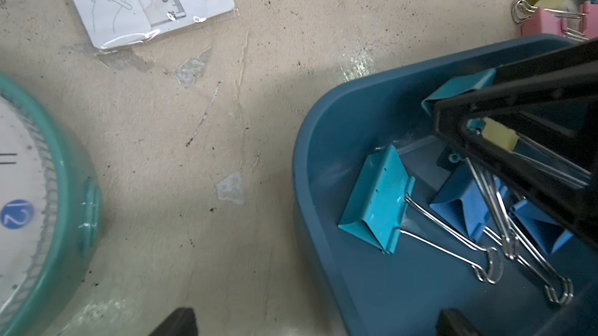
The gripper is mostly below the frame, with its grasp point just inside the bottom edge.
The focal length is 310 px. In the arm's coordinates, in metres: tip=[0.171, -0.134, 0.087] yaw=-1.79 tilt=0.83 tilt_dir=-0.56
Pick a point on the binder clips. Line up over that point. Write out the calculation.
Binder clips: pixel (374, 199)
Spot straight below the gripper: (278, 295)
Error right in the picture ≈ 0.046 m
Error up in the picture ≈ 0.045 m
Picture right, in the arm's axes = (cos(yaw), sin(yaw)) = (cos(-1.79), sin(-1.79)) = (-0.217, -0.976)
Picture up, in the arm's axes = (-sin(yaw), cos(yaw)) = (0.976, -0.217)
Move = error right × picture right + error up × picture up = 0.046 × (-0.217, -0.976) + 0.045 × (0.976, -0.217) = (0.034, -0.055) m
Target = tip + move = (0.171, -0.134) + (0.034, -0.055) = (0.205, -0.189) m
Length of the move = √(0.034² + (-0.055)²) = 0.065 m
Lined up before the move (within 0.02 m)? 0.065 ≥ 0.02, so no
